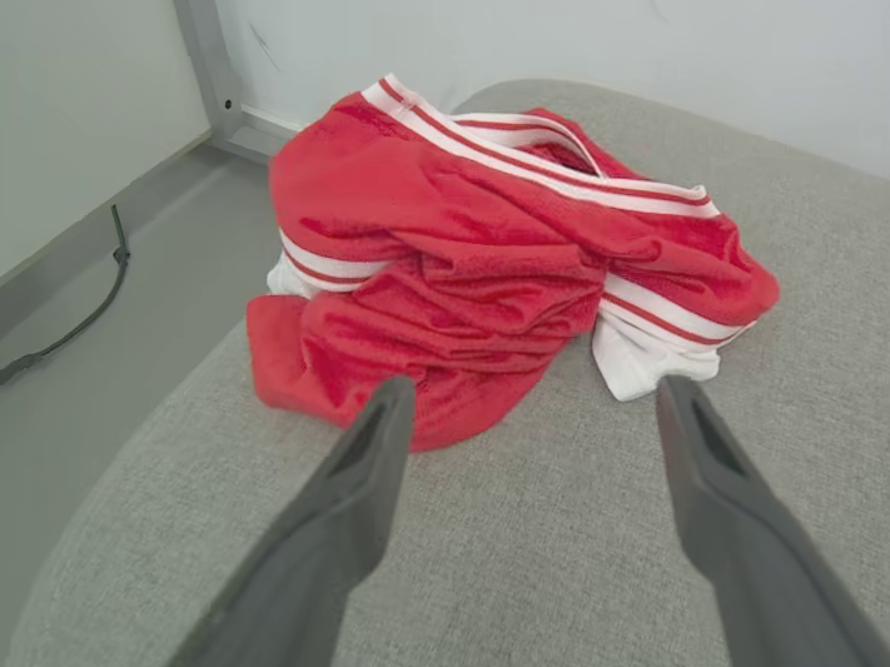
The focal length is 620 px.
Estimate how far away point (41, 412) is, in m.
0.597
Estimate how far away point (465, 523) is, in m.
0.232
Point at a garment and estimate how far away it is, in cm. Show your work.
Position in the image: (480, 272)
Edges: (280, 235), (736, 338)
Apparent size = √((736 - 280)² + (338 - 235)²) = 467 px
Physical size ≈ 19.0 cm
Distance = focal length · physical size / apparent size = 620 · 19.0 / 467 = 25.2 cm
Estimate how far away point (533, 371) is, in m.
0.266
